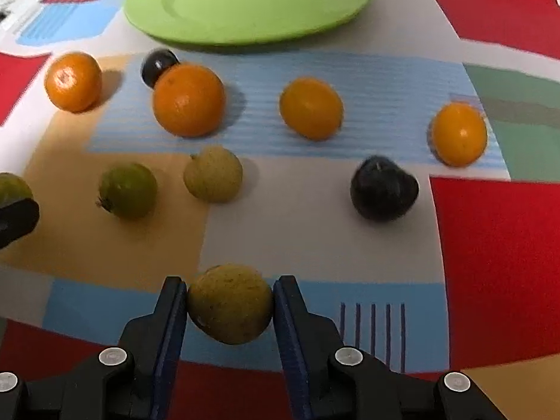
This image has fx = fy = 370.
**distance camera the orange @ [188, 101]**
181 millimeters

**Teleop here, how wide is the orange @ [188, 101] so I can set the jaws?**
39 millimeters

